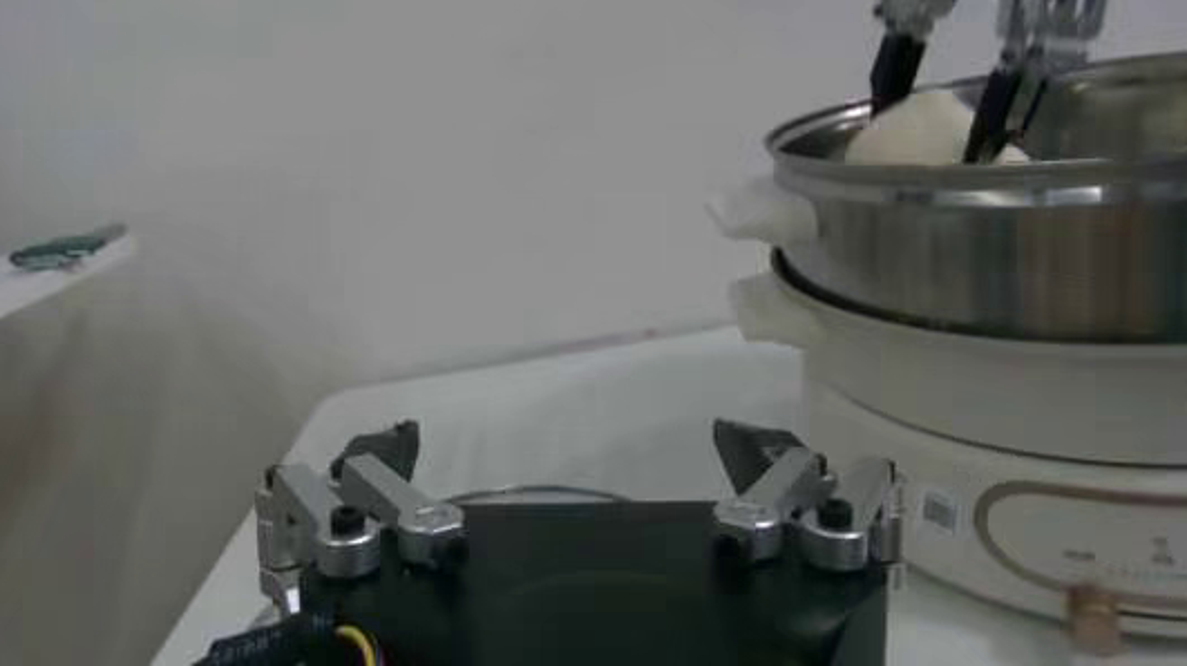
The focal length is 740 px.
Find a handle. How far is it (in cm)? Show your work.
Pixel: (774, 318)
Endpoints: (750, 340), (789, 300)
Apparent size = √((789 − 750)² + (340 − 300)²) = 56 px
Physical size ≈ 3.1 cm
Depth = focal length × physical size ÷ apparent size = 740 × 3.1 ÷ 56 = 41.0 cm
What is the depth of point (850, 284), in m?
0.347
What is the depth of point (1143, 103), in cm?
44.6
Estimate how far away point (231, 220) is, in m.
0.719
